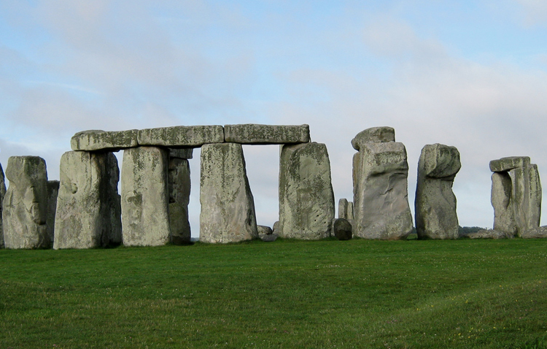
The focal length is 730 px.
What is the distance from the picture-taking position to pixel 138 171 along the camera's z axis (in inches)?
1017

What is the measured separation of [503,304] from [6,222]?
20.6 meters

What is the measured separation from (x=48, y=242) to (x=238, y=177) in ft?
27.4

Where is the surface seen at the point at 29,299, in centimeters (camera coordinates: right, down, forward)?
(-488, 250, 1441)

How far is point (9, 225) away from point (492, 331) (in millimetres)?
21149

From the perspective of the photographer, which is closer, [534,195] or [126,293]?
[126,293]

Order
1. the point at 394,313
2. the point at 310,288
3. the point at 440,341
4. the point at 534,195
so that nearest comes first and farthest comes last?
the point at 440,341 → the point at 394,313 → the point at 310,288 → the point at 534,195

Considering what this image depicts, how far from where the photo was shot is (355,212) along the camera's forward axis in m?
26.1

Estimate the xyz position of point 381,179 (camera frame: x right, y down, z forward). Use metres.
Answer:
(3.71, 0.16, 25.11)

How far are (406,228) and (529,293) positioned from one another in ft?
38.7

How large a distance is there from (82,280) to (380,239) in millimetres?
10949

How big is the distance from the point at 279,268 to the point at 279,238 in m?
7.16

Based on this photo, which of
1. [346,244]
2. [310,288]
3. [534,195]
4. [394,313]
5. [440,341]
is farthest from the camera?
[534,195]

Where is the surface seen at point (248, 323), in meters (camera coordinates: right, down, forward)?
(-0.45, 2.66, 12.95)

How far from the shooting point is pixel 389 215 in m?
25.0

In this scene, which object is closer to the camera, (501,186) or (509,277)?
(509,277)

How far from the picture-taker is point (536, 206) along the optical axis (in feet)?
97.9

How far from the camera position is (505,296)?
516 inches

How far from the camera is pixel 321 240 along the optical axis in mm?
24991

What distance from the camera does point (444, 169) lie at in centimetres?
2614

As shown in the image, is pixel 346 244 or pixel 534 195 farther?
pixel 534 195

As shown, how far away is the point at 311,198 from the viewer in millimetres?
25353

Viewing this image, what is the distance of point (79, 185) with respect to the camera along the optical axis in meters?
26.6
